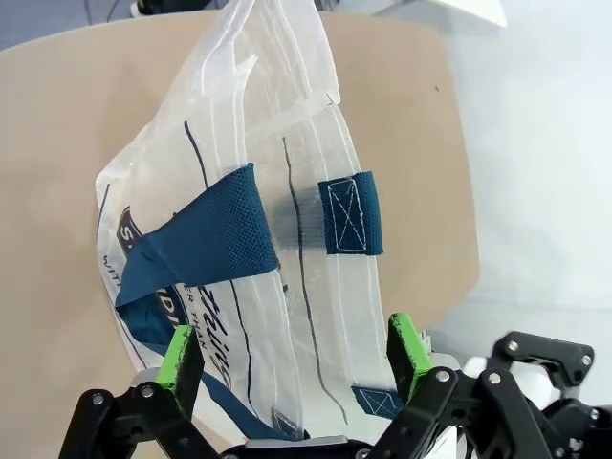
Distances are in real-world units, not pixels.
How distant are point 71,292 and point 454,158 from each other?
2.358 feet

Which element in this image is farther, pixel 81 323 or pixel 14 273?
pixel 81 323

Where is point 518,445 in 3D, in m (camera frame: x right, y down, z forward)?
(0.051, 0.049, 0.065)

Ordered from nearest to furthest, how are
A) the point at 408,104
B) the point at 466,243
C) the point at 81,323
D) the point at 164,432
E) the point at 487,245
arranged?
the point at 164,432
the point at 81,323
the point at 408,104
the point at 466,243
the point at 487,245

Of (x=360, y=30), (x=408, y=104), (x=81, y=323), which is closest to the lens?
(x=81, y=323)

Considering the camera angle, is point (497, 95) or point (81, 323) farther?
point (497, 95)

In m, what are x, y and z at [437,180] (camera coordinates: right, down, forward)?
(0.248, -0.131, 0.648)

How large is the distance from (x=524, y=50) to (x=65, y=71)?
47.94 inches

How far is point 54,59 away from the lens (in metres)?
0.263

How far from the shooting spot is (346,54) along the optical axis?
1.603 feet

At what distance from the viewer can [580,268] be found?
88.4 cm

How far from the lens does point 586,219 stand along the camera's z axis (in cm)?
84.4

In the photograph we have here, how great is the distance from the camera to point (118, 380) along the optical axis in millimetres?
340

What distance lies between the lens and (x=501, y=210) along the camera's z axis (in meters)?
1.077

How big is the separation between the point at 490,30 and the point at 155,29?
1.116 meters

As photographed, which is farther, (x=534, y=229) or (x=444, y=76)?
(x=534, y=229)

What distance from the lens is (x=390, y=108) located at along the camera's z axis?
557 mm

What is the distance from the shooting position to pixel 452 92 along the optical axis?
67.0cm

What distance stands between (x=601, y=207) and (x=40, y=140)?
1.287 m

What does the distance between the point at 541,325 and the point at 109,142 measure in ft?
4.331

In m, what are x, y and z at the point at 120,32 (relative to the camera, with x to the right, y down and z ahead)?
(-0.222, -0.246, 0.300)

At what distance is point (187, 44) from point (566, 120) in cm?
106.6

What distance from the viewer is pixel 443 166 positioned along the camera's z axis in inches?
25.99
